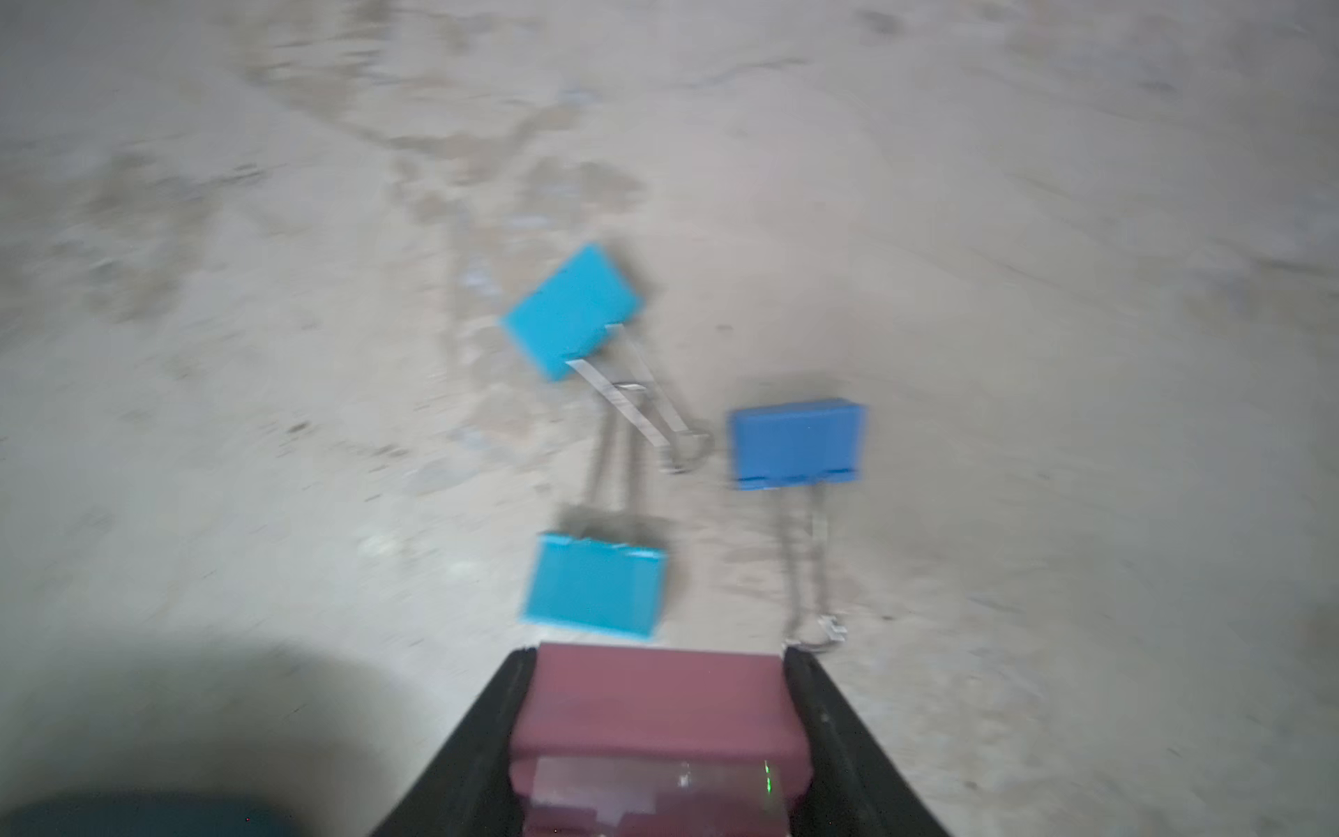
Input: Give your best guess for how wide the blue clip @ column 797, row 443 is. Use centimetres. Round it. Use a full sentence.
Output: The estimated width of the blue clip @ column 797, row 443 is 3 cm.
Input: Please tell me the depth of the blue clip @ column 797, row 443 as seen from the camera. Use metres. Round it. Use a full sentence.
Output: From the lens, the blue clip @ column 797, row 443 is about 0.19 m away.
